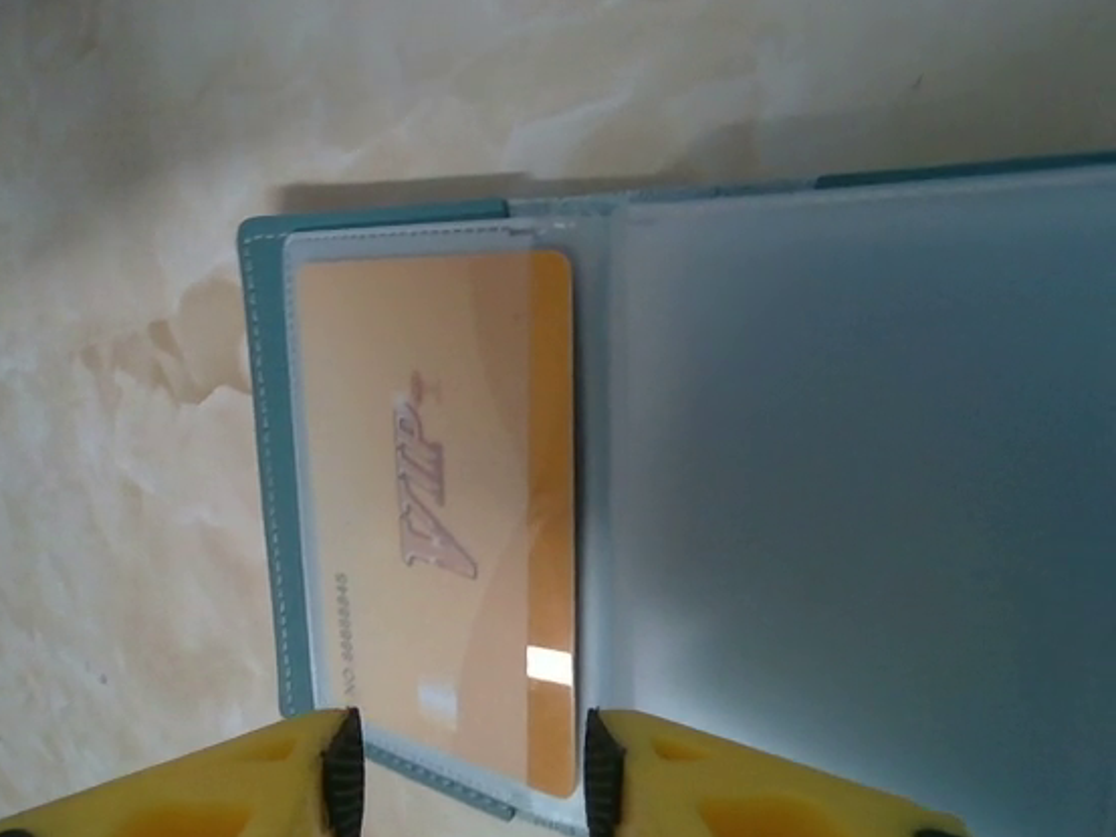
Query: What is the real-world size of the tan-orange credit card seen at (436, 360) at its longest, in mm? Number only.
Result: 85
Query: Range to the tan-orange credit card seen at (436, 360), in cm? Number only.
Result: 12
